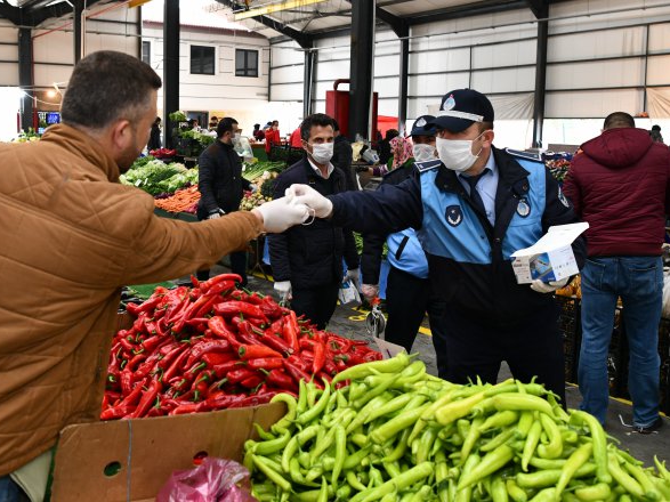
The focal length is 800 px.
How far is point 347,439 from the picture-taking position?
102 inches

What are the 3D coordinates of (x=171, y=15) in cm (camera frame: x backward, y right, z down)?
(-2216, -459, -663)

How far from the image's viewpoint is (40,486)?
2.14m

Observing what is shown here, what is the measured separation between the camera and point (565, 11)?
26.8 metres

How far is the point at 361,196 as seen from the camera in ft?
11.9

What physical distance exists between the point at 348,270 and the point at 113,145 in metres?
4.12

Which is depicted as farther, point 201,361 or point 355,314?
point 355,314

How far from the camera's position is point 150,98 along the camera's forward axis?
2120 millimetres

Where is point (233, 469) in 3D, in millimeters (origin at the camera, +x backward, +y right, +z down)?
(-2572, -330, 709)

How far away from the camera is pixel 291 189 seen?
3.13 metres

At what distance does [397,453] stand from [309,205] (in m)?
1.13

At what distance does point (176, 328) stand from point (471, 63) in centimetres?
2843

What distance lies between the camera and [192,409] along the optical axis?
3259 millimetres

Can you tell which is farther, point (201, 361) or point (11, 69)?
point (11, 69)

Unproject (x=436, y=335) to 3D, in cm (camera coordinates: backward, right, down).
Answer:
(-553, 69, 58)

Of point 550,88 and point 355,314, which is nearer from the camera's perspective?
point 355,314

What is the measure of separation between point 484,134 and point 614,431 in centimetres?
291

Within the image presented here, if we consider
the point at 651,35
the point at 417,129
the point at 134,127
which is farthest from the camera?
the point at 651,35

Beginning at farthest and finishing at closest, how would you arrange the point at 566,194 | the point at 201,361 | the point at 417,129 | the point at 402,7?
the point at 402,7 > the point at 566,194 > the point at 417,129 > the point at 201,361

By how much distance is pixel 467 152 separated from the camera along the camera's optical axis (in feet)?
11.8

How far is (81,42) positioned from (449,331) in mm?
28228

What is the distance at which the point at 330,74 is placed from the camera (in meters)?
36.5

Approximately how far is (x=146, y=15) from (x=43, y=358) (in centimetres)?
3911
